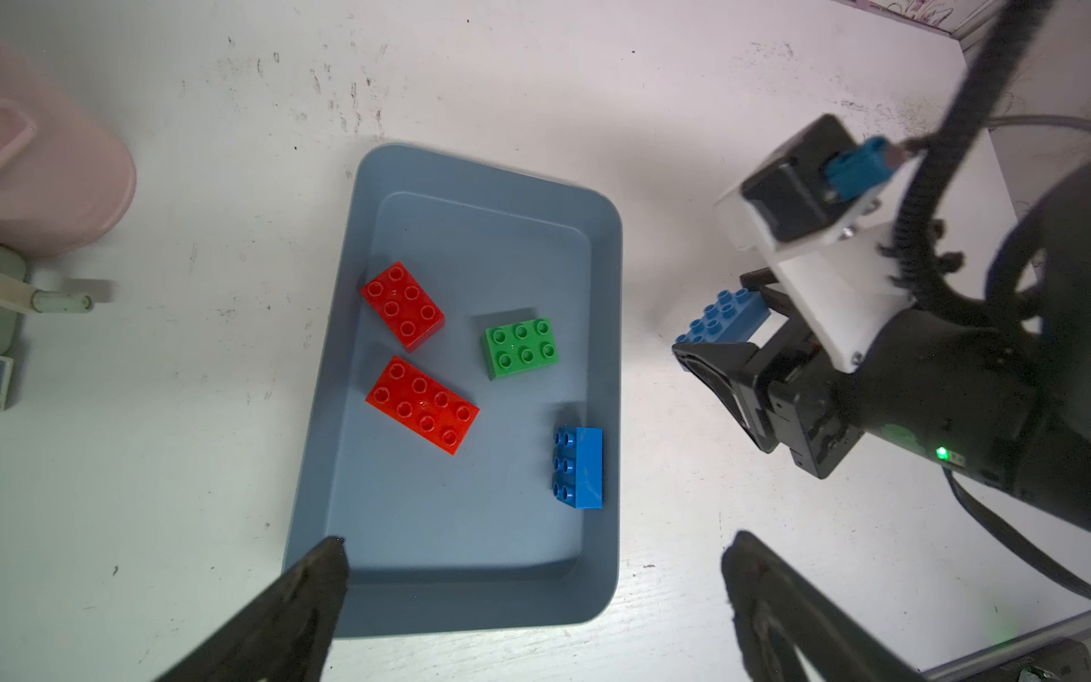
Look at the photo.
**Question:** Before I do anything, I need to know how wide the tray is. Give it in inches. Tell me briefly.
**Answer:** 7 inches or so.

**Question:** Checking: how far is the tray from my camera right now? Give it in inches. Tell me briefly.
**Answer:** Its depth is about 11 inches.

